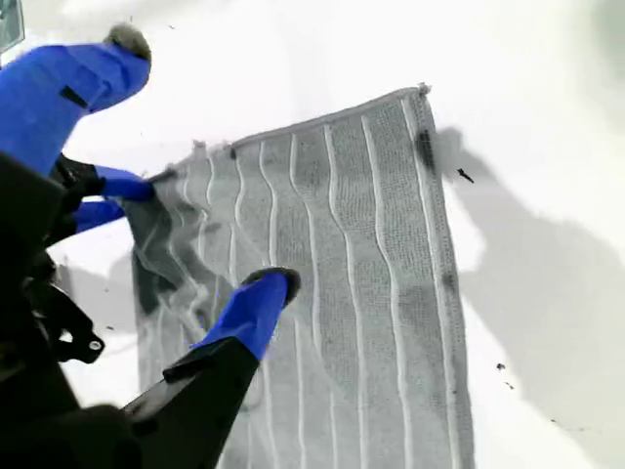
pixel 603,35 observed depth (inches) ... 6.4
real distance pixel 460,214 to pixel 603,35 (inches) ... 3.4
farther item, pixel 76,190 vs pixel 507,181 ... pixel 76,190
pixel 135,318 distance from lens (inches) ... 15.8
